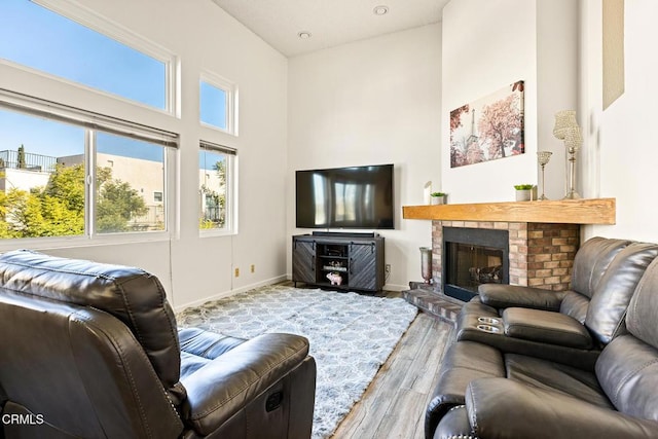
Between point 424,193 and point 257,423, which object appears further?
point 424,193

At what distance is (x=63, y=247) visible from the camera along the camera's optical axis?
2.71m

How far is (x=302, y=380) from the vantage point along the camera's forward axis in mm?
1307

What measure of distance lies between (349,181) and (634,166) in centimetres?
333

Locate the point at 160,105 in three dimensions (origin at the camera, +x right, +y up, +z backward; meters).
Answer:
(-1.79, 1.22, -3.56)

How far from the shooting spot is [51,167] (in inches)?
107

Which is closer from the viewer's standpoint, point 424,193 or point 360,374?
point 360,374

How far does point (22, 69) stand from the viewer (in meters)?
2.44

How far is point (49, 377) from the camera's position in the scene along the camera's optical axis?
2.97 feet

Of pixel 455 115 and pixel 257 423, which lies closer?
pixel 257 423

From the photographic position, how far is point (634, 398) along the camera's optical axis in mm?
1044

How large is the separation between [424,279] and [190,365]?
351 centimetres

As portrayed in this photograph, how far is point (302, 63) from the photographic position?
17.7ft

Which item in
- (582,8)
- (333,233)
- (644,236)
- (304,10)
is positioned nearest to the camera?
(644,236)

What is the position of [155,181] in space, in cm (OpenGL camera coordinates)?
(-184, 40, -354)

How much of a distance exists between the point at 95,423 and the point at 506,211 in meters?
2.99

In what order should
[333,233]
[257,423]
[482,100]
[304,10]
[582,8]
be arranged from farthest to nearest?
[333,233] → [304,10] → [482,100] → [582,8] → [257,423]

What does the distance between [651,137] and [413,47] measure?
3521 millimetres

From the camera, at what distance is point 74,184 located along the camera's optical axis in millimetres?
2863

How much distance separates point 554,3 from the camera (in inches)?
113

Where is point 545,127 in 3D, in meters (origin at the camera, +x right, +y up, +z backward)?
(1.87, 0.79, -2.89)

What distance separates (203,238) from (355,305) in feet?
6.47

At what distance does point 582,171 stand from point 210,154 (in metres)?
3.88
